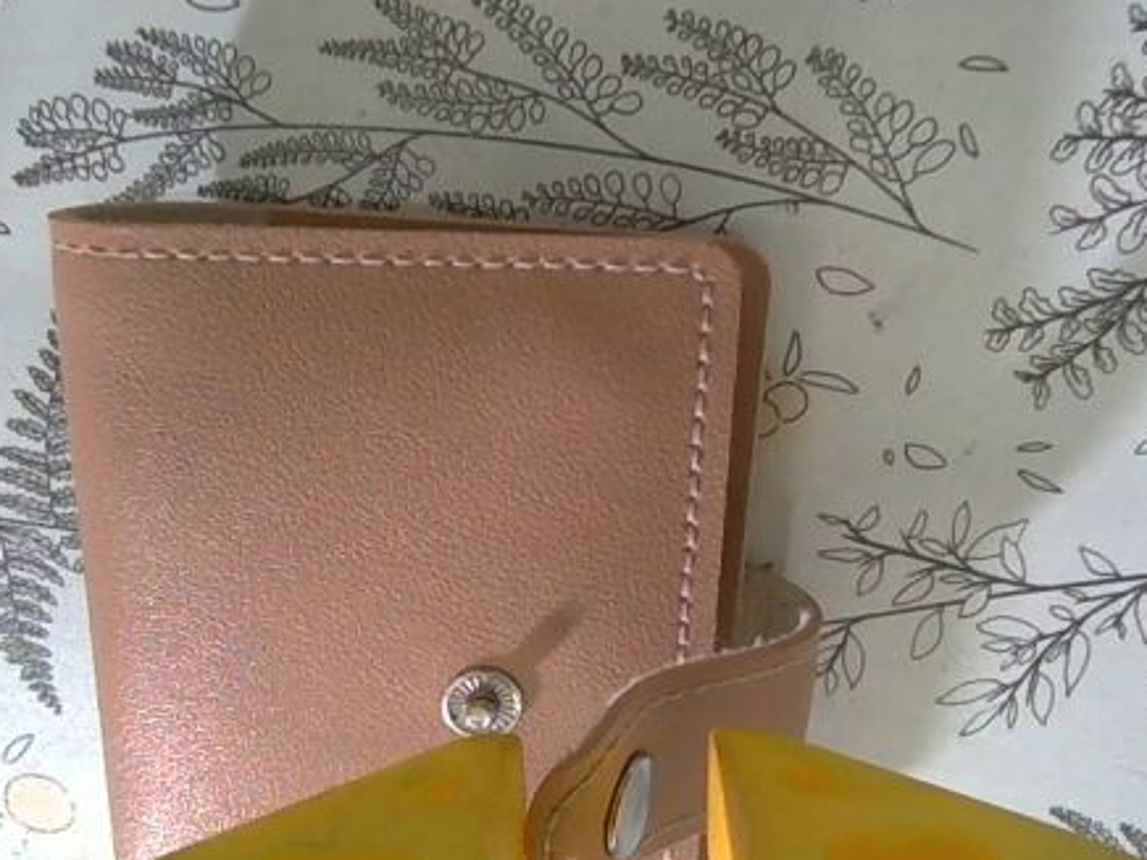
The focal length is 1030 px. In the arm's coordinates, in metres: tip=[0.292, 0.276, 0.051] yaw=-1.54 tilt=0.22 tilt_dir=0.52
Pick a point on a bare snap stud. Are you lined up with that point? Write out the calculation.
Bare snap stud: pixel (482, 700)
Going straight down, the gripper lands at: (618, 777)
Offset right in the image ≈ -0.016 m
Offset up in the image ≈ -0.004 m
Image right, in the arm's axes = (cos(yaw), sin(yaw)) = (cos(-1.54), sin(-1.54)) = (0.031, -1.000)
Image up, in the arm's axes = (-sin(yaw), cos(yaw)) = (1.000, 0.031)
Move = offset right * image right + offset up * image up = -0.016 * (0.031, -1.000) + (-0.004) * (1.000, 0.031) = (-0.004, 0.016) m
New position = tip + move = (0.292, 0.276) + (-0.004, 0.016) = (0.288, 0.292) m
Length of the move = sqrt((-0.004)^2 + 0.016^2) = 0.016 m
Lined up (within 0.02 m)? 0.016 < 0.02, so yes
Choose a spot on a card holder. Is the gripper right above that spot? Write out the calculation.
Card holder: pixel (388, 524)
Going straight down, the gripper lands at: (618, 777)
Offset right in the image ≈ -0.025 m
Offset up in the image ≈ 0.017 m
Image right, in the arm's axes = (cos(yaw), sin(yaw)) = (cos(-1.54), sin(-1.54)) = (0.031, -1.000)
Image up, in the arm's axes = (-sin(yaw), cos(yaw)) = (1.000, 0.031)
Move = offset right * image right + offset up * image up = -0.025 * (0.031, -1.000) + 0.017 * (1.000, 0.031) = (0.016, 0.026) m
New position = tip + move = (0.292, 0.276) + (0.016, 0.026) = (0.308, 0.302) m
Length of the move = sqrt(0.016^2 + 0.026^2) = 0.031 m
Lined up (within 0.02 m)? 0.031 >= 0.02, so no
